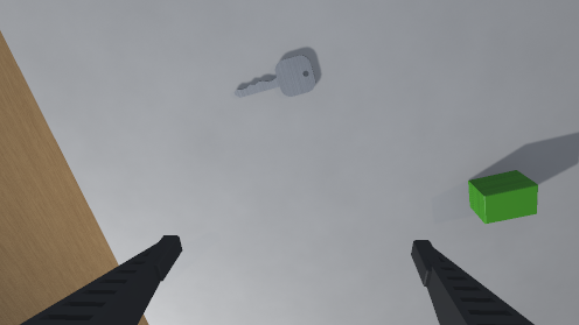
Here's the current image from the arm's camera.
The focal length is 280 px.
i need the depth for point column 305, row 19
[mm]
185 mm
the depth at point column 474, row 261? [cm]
25.3 cm
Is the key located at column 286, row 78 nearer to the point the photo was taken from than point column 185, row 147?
yes
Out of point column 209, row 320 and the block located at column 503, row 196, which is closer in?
the block located at column 503, row 196
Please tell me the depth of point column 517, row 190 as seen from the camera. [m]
0.191 m
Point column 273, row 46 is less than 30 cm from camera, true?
yes
